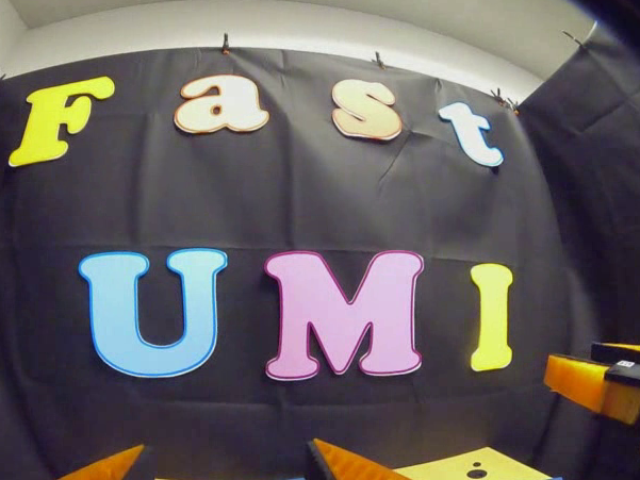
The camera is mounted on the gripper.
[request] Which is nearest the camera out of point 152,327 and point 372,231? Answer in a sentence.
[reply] It looks like point 152,327 is nearer.
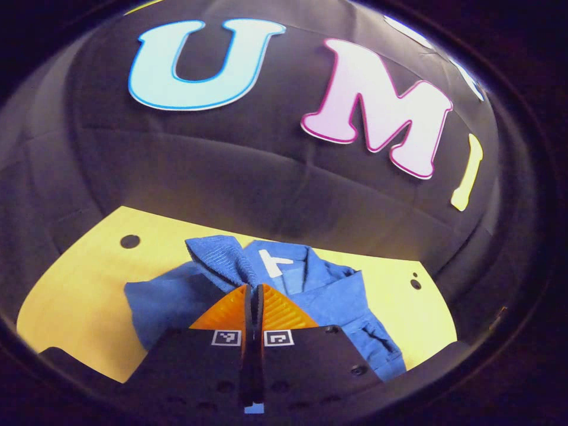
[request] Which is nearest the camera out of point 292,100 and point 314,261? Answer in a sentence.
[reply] It looks like point 292,100 is nearer.
